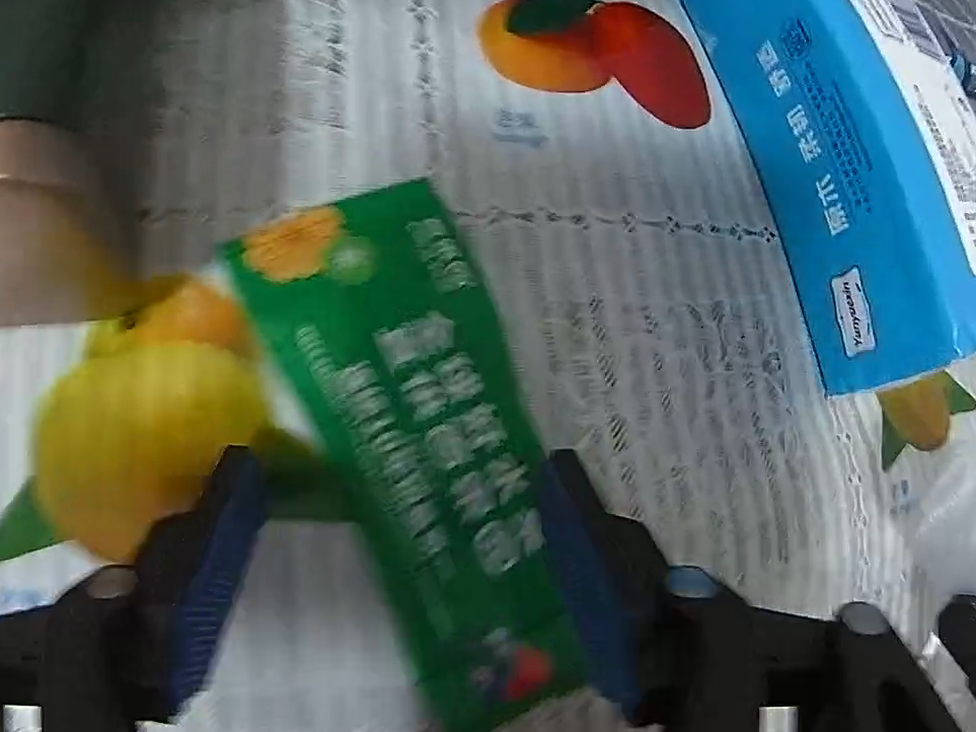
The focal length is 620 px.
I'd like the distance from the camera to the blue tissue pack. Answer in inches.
roughly 4.9 inches
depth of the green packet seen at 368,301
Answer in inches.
roughly 5.5 inches
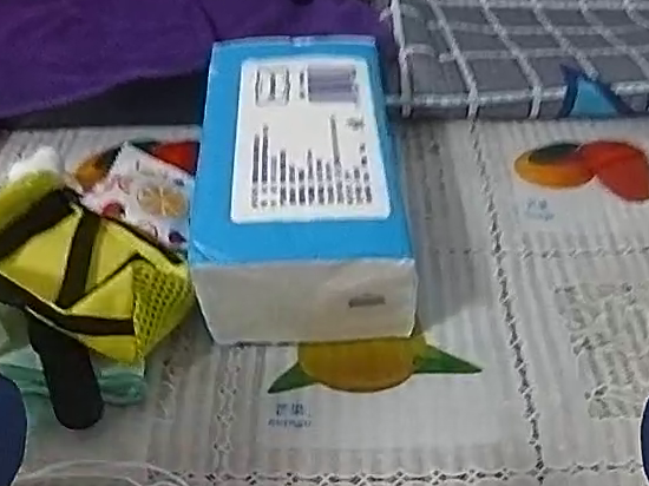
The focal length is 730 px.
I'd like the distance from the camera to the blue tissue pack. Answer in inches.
roughly 11.3 inches
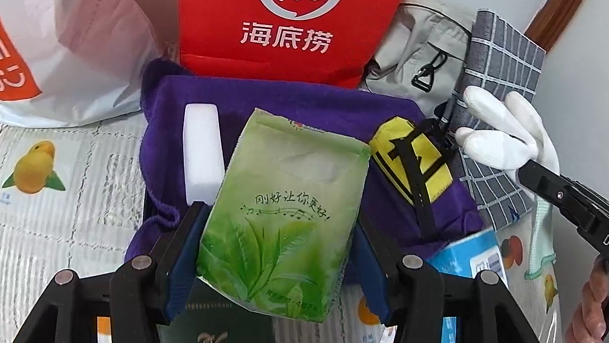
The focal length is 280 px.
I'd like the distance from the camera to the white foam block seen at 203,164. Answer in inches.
roughly 8.4 inches
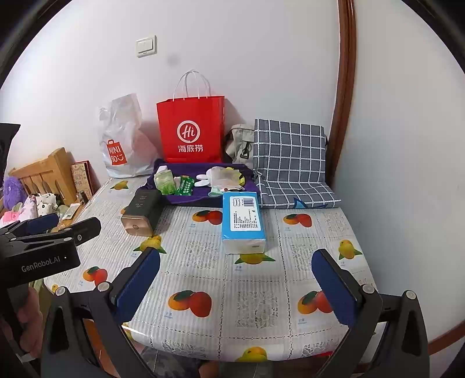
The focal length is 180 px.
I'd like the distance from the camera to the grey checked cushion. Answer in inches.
roughly 22.7 inches
